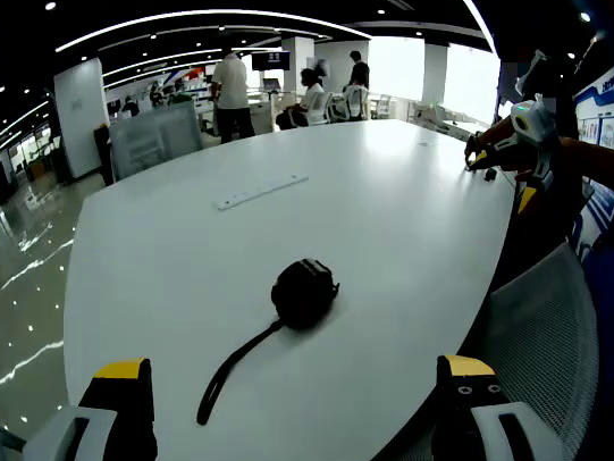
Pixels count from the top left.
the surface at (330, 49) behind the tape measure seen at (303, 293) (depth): 5.025 m
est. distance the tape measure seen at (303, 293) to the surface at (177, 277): 0.245 m
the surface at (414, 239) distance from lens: 0.480 m
